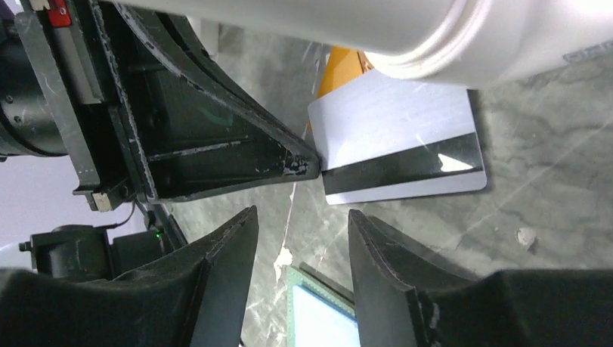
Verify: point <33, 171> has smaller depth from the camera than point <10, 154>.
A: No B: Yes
A
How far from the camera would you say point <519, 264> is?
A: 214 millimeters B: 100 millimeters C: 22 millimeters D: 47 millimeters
B
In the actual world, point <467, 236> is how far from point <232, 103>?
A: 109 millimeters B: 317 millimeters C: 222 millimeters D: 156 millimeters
A
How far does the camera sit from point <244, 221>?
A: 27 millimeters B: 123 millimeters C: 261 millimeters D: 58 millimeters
B
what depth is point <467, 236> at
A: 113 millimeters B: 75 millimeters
A
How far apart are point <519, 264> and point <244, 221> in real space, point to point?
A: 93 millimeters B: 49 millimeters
A
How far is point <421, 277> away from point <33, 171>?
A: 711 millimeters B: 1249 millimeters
A
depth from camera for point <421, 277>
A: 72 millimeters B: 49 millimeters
A
